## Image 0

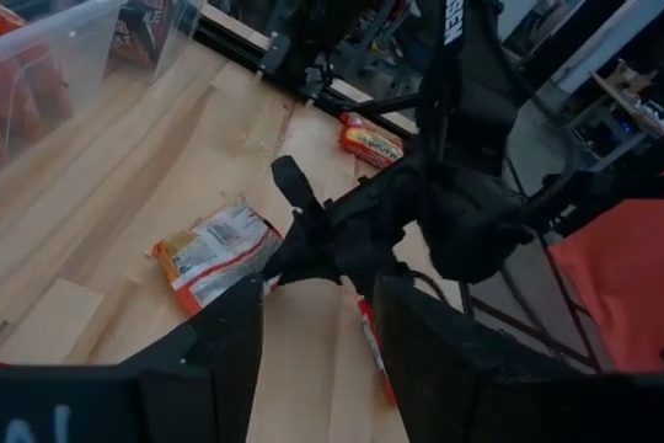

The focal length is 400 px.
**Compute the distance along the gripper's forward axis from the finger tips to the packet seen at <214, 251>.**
26.4 cm.

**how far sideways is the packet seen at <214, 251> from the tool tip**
8.3 cm left.

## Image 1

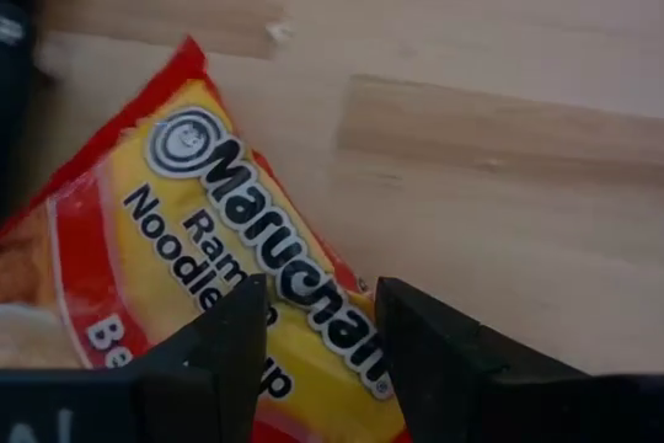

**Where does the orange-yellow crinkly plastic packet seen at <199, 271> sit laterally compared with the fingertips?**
3.5 cm left.

